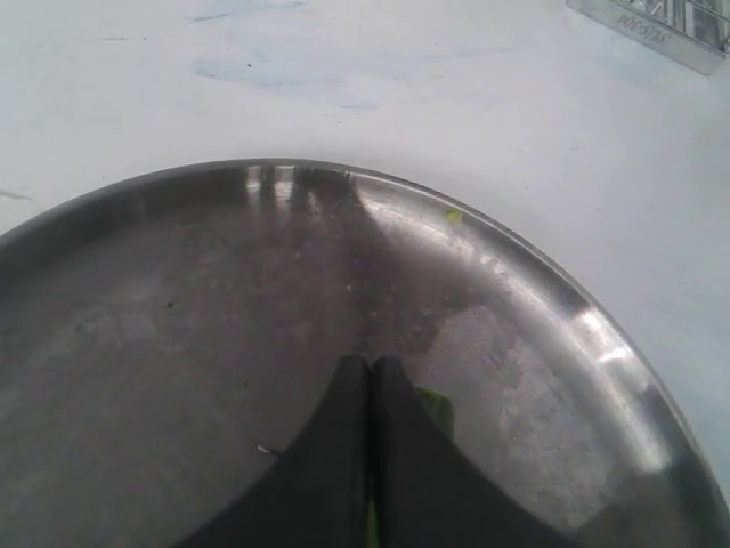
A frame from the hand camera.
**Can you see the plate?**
Yes.

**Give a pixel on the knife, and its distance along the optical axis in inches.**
This photo doesn't show any knife.

